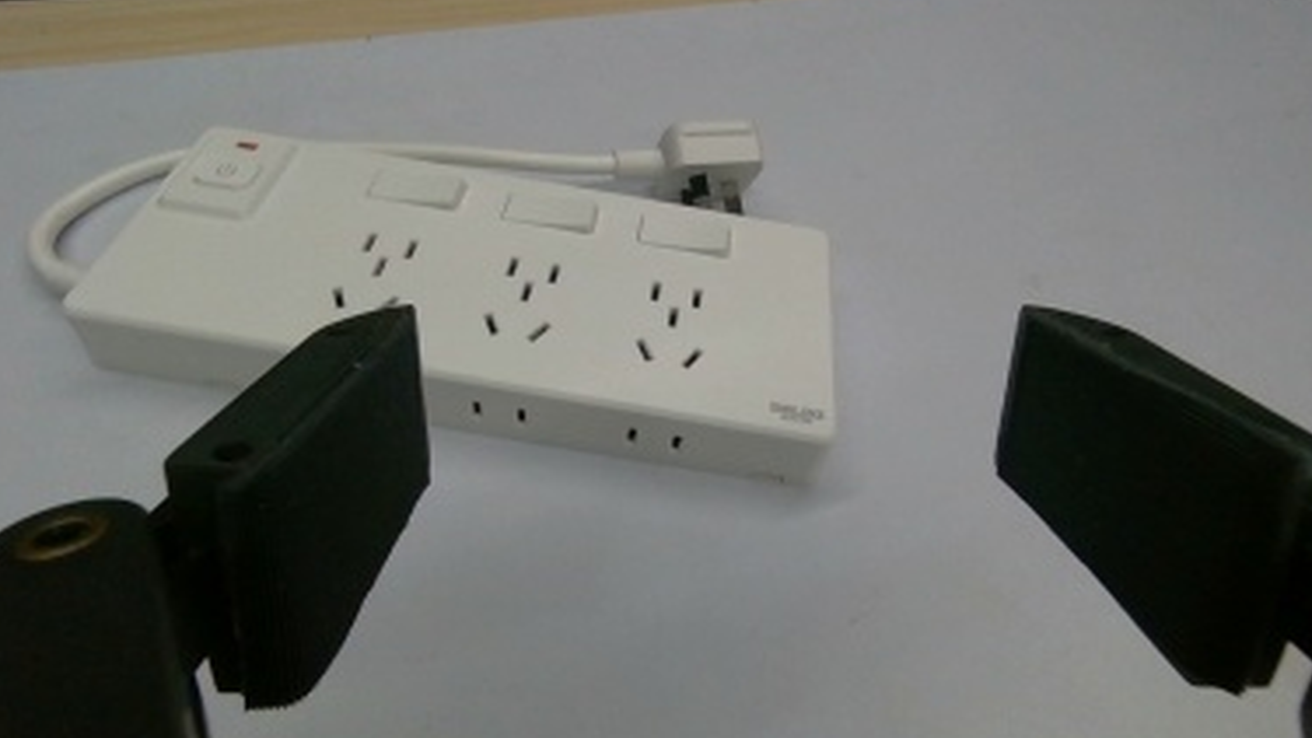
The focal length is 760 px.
**Out of the white power strip and the plug, which one is the farther away? Return JSON.**
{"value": "plug"}

**What is the length of the white power strip at its widest or tallest, whichever is longer? [cm] Return JSON.**
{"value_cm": 21.3}

